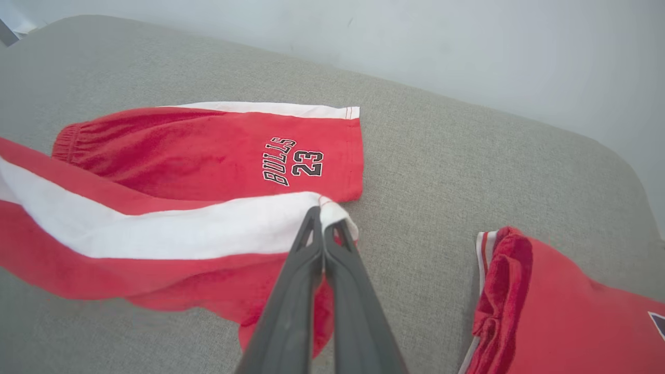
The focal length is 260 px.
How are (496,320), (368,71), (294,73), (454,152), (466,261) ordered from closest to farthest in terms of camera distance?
(496,320) → (466,261) → (454,152) → (294,73) → (368,71)

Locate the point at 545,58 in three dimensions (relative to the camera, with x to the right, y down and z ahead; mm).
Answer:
(339, -238, 388)

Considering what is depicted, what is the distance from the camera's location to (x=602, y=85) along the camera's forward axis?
0.383 metres

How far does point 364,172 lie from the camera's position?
269 mm

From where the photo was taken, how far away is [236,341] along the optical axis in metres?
0.197

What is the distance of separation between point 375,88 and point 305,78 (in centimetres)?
10.0

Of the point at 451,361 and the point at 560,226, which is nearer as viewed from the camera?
the point at 451,361

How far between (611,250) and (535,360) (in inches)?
7.40

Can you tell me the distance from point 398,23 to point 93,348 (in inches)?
22.81

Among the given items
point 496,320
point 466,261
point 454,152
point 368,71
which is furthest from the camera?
point 368,71

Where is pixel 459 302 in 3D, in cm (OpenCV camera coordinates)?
(10.6, 8.0, 21.0)

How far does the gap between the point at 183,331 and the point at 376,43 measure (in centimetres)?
52.3

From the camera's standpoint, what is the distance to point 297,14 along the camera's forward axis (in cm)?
47.2

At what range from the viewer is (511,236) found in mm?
195

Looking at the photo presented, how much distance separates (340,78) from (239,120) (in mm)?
164

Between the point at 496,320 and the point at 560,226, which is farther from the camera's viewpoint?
the point at 560,226

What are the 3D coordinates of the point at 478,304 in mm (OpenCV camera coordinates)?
(112, 75, 193)

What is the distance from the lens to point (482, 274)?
0.219m

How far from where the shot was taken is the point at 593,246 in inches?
9.77

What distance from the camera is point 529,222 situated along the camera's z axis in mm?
254

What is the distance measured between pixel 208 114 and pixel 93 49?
280 mm

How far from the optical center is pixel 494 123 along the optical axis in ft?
1.098
